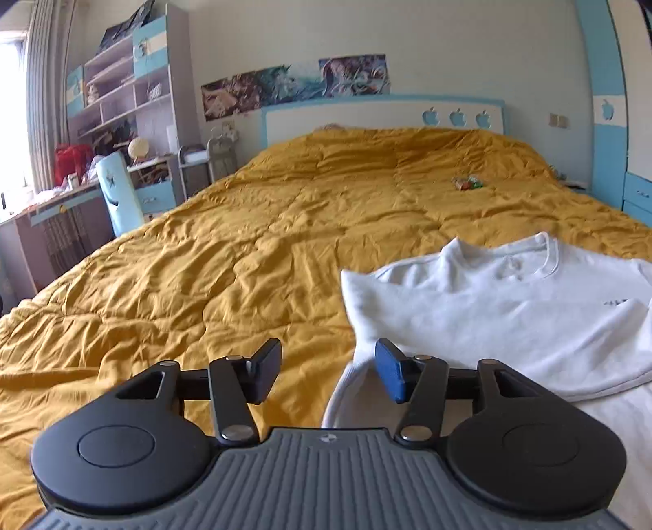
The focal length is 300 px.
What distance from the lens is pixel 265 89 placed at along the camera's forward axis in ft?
5.481

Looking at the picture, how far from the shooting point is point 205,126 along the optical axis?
1821 millimetres

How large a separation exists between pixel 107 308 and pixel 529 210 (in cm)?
88.3

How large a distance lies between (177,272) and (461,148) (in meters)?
1.412

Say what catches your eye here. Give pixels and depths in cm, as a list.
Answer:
- quilt (183, 285): 40.2 cm
- sweatshirt (509, 318): 27.8 cm

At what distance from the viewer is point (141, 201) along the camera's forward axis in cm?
166.8

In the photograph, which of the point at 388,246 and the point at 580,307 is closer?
the point at 580,307

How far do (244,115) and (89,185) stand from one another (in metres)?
1.163

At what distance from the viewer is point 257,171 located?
131.5 centimetres

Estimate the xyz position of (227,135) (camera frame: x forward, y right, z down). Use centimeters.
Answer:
(180.5, -66.6, -90.9)

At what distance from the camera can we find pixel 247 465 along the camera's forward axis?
0.050m

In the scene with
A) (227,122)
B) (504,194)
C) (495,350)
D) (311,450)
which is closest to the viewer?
(311,450)

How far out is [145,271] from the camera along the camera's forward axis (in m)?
0.456

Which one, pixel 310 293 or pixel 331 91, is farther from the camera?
pixel 331 91

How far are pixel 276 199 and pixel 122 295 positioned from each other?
26.31 inches

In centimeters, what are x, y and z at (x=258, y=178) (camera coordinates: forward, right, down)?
(126.7, -30.1, -40.9)

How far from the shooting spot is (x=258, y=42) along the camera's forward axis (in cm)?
152.0

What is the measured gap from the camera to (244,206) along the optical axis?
90.3cm
